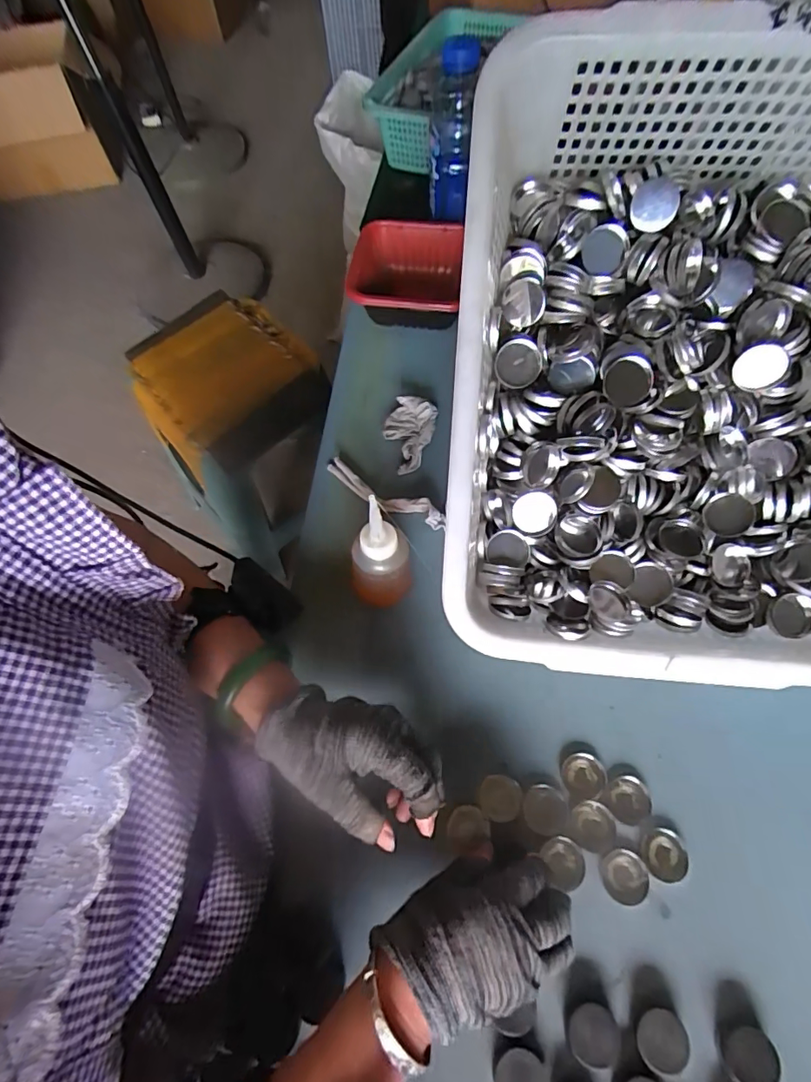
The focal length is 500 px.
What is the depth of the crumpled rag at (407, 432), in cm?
54.6
